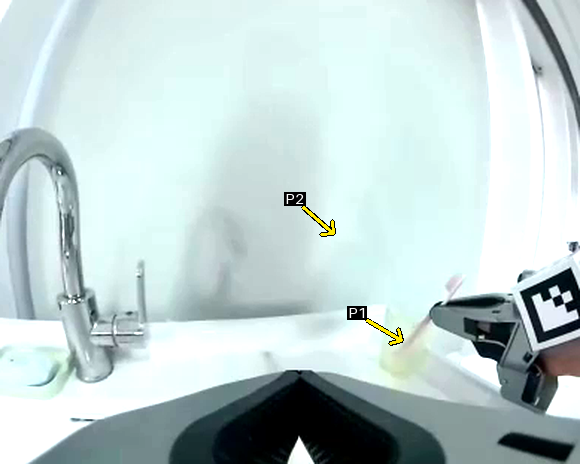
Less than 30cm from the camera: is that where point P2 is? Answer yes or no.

No

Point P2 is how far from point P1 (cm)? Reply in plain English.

30.9cm or so.

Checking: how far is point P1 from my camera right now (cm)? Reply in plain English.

Depth: 28.9cm.

